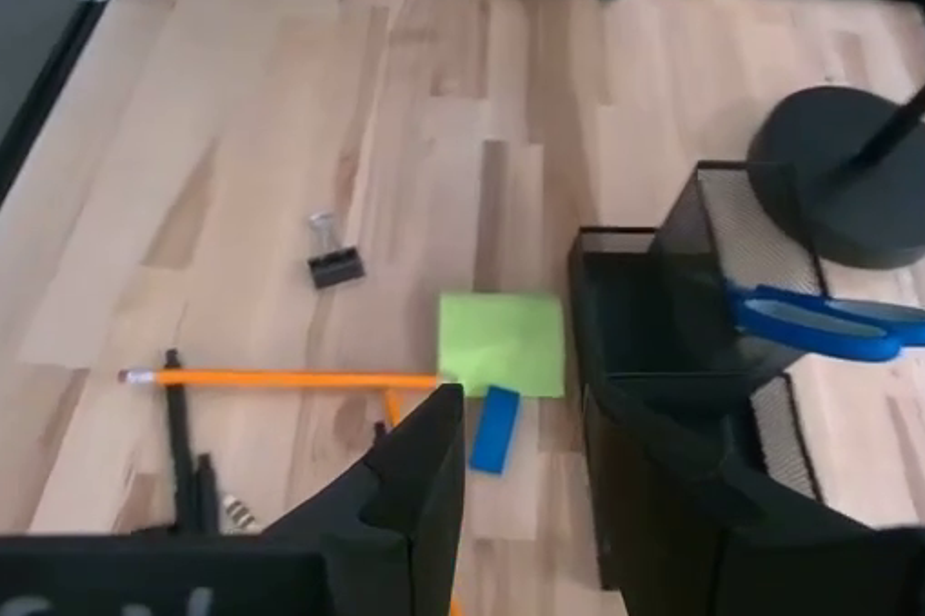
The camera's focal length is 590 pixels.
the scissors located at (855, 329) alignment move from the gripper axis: Right: 13.5 cm; down: 3.2 cm
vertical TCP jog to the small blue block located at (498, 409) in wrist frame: Down: 12.0 cm
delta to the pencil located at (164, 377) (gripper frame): Left: 18.5 cm; down: 9.7 cm; forward: 19.7 cm
